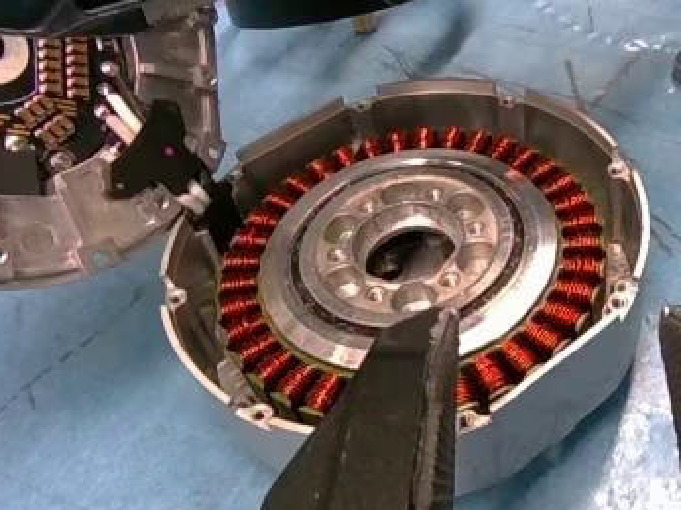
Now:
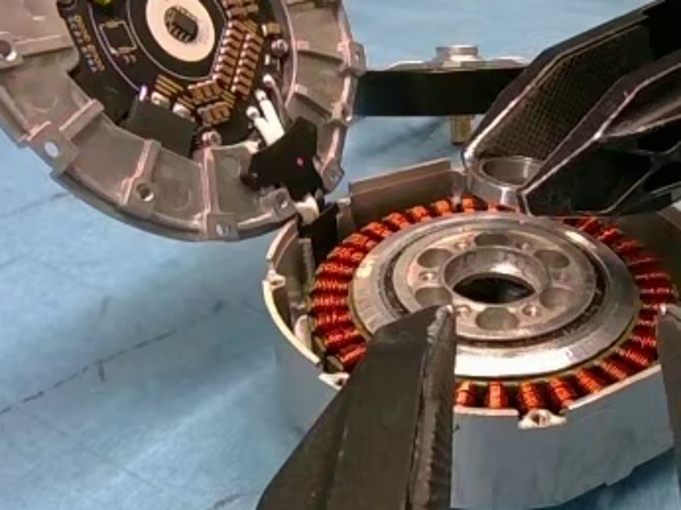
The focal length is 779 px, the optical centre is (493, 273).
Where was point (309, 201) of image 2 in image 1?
[195, 189]
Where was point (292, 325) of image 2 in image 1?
[205, 342]
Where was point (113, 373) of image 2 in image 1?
[43, 396]
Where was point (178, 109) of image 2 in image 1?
[11, 141]
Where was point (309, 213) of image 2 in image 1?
[198, 203]
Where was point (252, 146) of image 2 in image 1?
[110, 153]
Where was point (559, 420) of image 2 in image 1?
[487, 419]
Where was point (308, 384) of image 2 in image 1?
[231, 419]
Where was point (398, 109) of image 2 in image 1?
[284, 16]
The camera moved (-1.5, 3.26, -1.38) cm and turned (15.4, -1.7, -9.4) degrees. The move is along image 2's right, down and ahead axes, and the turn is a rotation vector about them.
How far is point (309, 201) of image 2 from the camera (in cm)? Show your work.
Same point in image 1: (195, 189)
Lens distortion: small
Without the rotation = (195, 189) rotated by (-15.4, 1.7, 9.4) degrees = (222, 353)
Parallax in y = 353 - 201 = 152 px
Pixels from centre = 353 - 273 = 80 px
Depth = (focal length * move down - pixels from centre * move ahead) / parallax = (779 * 3.26 - 80 * (-1.38)) / 152 = (2539.54 - (-110.4)) / 152 = 2649.94 / 152 = 17.4 cm
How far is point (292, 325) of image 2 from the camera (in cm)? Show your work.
Same point in image 1: (205, 342)
Lens distortion: small
Without the rotation = (205, 342) rotated by (-15.4, 1.7, 9.4) degrees = (191, 511)
Parallax in y = 511 - 325 = 186 px
Pixels from centre = 511 - 273 = 238 px
Depth = (focal length * move down - pixels from centre * move ahead) / parallax = (779 * 3.26 - 238 * (-1.38)) / 186 = (2539.54 - (-328.44)) / 186 = 2867.98 / 186 = 15.4 cm
